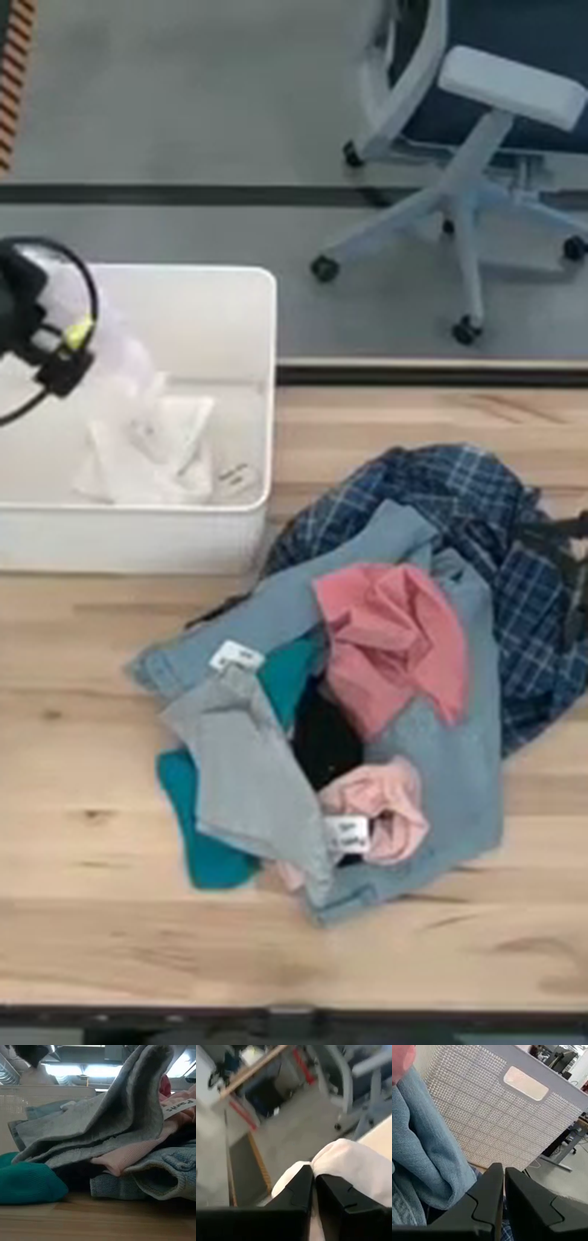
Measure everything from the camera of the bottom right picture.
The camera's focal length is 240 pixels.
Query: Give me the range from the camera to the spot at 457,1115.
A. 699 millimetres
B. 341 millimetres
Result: B. 341 millimetres
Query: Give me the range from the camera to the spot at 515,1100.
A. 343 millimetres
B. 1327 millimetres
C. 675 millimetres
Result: A. 343 millimetres
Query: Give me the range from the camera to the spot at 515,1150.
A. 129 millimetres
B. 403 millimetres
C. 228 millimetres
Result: B. 403 millimetres
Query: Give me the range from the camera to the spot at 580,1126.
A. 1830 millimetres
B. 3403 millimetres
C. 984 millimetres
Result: B. 3403 millimetres
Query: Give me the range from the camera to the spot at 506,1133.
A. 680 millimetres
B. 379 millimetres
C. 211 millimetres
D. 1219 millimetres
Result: B. 379 millimetres
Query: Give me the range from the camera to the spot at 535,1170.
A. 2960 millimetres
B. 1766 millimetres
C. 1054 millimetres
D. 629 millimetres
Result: A. 2960 millimetres
